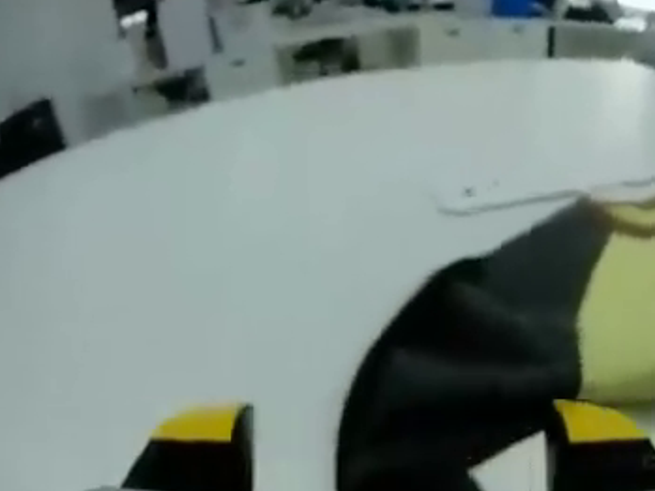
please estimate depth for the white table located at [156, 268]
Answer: 0.327 metres.
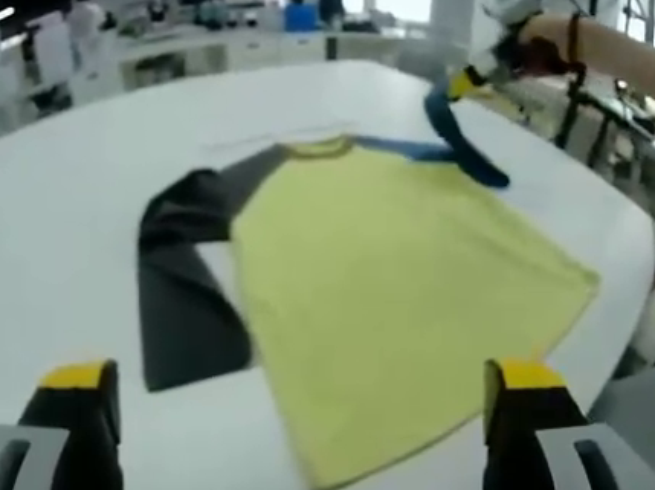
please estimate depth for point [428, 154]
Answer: 0.482 metres.
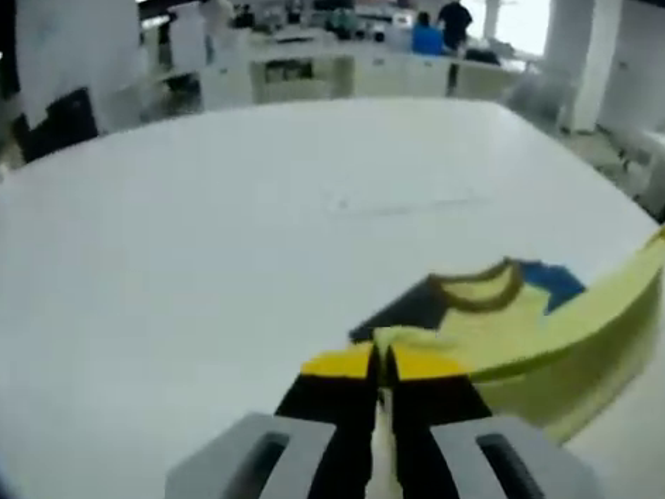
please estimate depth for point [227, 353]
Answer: 0.288 metres.
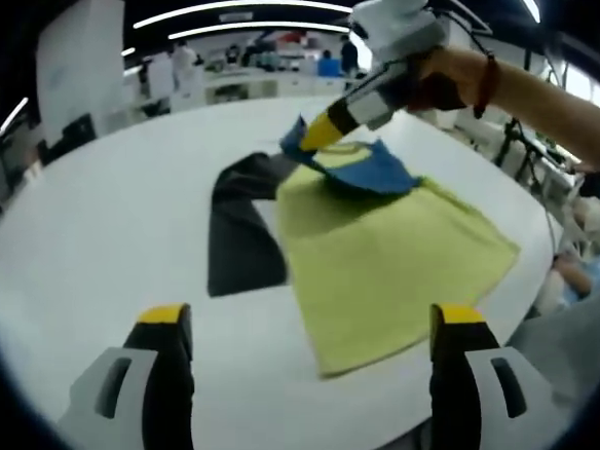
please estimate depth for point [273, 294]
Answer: 0.214 metres.
